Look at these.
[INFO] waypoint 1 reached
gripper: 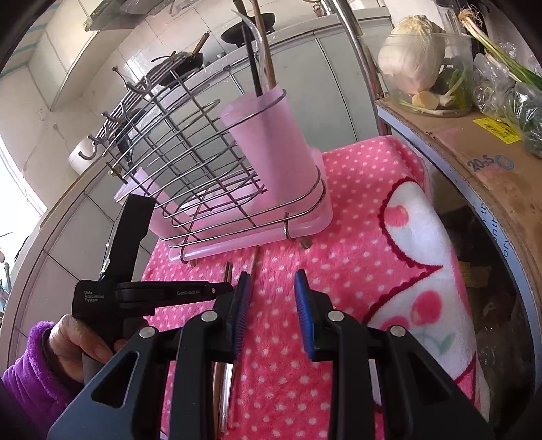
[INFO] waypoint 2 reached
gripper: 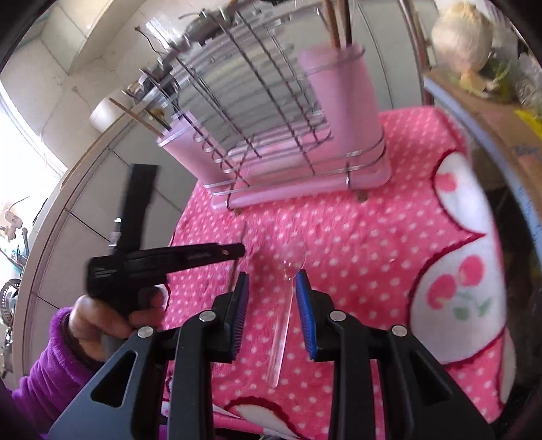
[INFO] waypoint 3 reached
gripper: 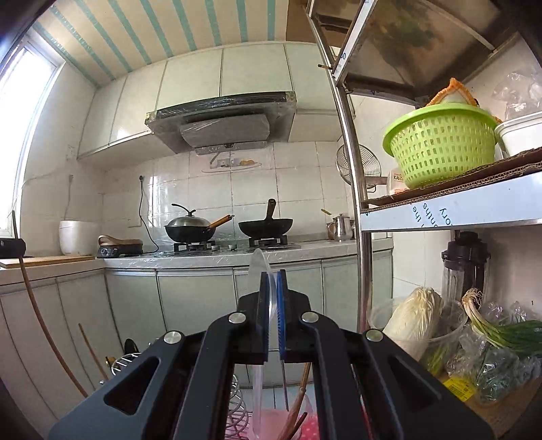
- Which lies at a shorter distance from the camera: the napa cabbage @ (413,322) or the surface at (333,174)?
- the napa cabbage @ (413,322)
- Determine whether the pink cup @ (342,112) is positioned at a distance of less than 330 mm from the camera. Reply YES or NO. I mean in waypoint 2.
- YES
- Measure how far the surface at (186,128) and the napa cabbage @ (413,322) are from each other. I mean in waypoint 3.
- about 1442 mm
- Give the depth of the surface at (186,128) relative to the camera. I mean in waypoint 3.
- about 1158 mm
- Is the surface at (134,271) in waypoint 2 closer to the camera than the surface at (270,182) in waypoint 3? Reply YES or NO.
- YES
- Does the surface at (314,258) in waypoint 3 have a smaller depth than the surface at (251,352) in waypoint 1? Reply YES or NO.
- NO
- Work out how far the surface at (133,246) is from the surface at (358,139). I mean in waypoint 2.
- about 225 mm
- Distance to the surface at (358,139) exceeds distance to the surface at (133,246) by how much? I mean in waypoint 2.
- about 44 mm
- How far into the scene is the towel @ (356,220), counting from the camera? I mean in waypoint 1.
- about 233 mm
